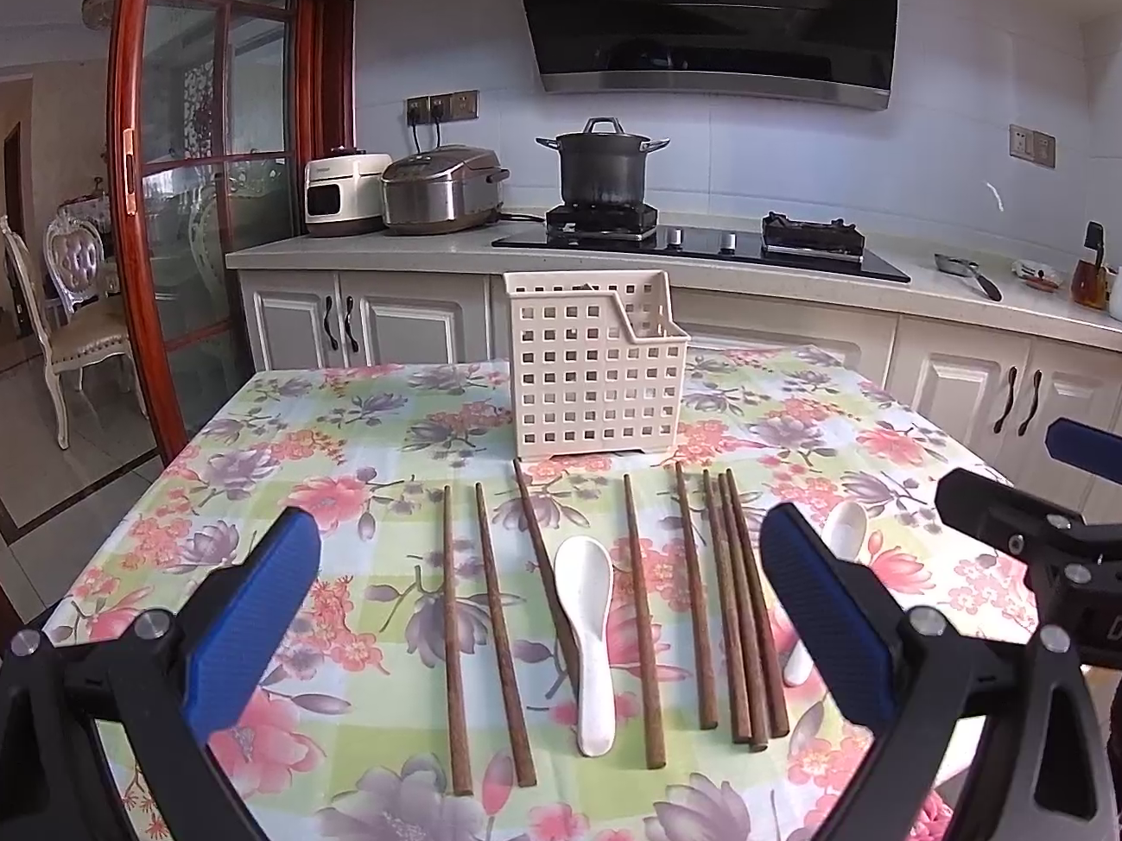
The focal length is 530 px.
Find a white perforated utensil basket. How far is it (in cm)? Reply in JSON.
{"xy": [597, 368], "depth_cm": 42.8}
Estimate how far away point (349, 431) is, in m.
0.509
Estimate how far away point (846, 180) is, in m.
1.175
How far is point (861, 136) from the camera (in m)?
1.117
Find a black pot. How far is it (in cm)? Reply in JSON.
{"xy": [602, 166], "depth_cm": 106.0}
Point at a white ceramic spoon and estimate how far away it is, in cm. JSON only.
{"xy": [846, 524], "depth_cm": 32.0}
